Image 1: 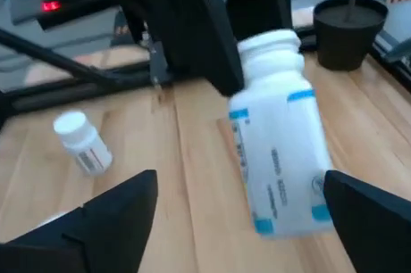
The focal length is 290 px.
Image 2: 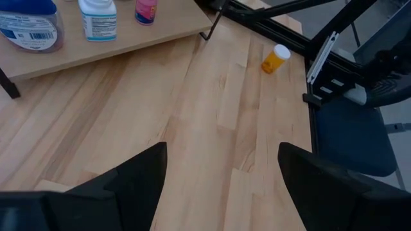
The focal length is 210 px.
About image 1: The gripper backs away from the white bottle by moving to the left.
